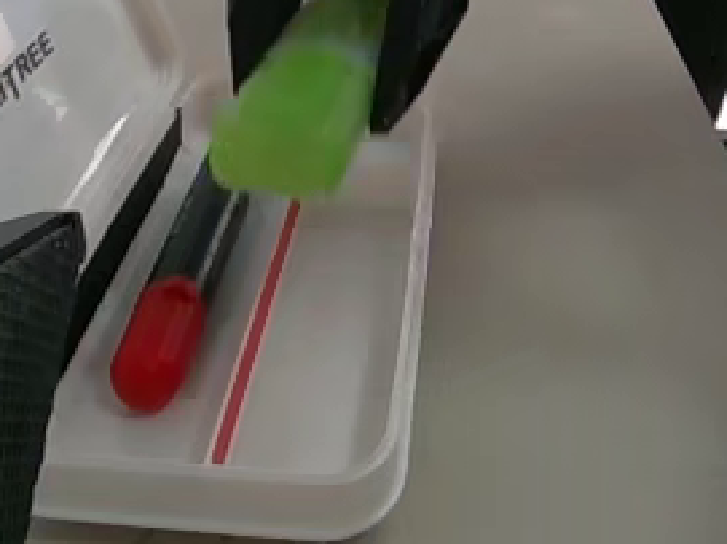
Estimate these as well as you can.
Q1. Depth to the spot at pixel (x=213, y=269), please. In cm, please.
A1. around 26.6 centimetres

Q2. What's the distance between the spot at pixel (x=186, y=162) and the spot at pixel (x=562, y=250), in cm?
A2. around 12.2 centimetres

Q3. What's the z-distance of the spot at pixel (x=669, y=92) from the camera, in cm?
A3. around 39.0 centimetres

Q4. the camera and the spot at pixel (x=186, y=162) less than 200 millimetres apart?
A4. no

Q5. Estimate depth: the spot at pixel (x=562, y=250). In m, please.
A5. around 0.293 metres

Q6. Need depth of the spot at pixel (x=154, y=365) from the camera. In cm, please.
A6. around 23.8 centimetres

